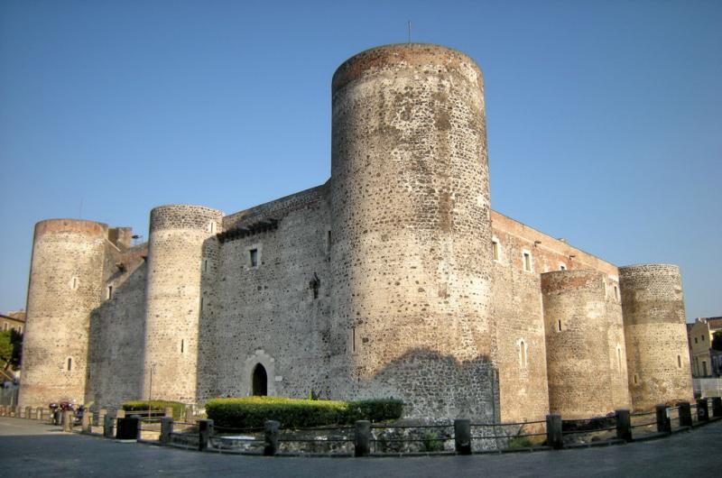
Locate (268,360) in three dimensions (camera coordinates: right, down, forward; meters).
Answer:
(-3.85, 5.05, 27.48)

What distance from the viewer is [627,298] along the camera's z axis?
4078 cm

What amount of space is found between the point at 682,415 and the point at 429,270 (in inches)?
335

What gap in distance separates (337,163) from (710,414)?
17017mm

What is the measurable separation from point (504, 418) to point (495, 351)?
6930mm

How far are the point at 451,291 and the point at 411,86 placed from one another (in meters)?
6.79

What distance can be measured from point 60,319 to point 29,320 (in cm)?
198

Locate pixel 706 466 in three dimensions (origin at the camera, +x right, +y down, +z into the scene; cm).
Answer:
(632, 417, 1209)

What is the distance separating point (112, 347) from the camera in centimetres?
3547

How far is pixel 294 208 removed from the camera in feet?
92.0

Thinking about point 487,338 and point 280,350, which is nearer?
point 487,338

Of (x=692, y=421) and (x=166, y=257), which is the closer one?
(x=692, y=421)

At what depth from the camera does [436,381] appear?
19.5 meters

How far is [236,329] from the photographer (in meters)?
29.5

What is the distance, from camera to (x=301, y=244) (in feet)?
89.5

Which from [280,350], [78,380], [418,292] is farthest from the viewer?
[78,380]

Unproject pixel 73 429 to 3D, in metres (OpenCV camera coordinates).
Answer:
(-10.81, 7.18, 24.86)

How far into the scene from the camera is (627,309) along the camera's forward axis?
40406 millimetres

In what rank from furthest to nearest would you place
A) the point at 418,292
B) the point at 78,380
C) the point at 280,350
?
the point at 78,380, the point at 280,350, the point at 418,292

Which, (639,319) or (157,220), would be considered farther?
(639,319)

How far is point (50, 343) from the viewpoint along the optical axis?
119 ft

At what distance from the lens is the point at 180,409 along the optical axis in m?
27.6

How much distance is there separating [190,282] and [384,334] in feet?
43.7
